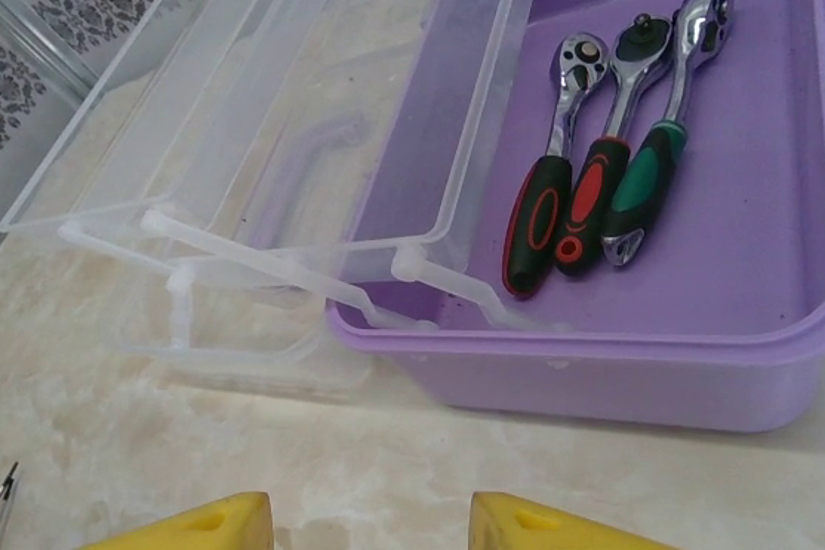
**What's the forward offset of the lilac plastic box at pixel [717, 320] from the fingertips along the tool axis? [cm]**
11.5

**Left or right: where is the lilac plastic box relative to the jaws?**
right

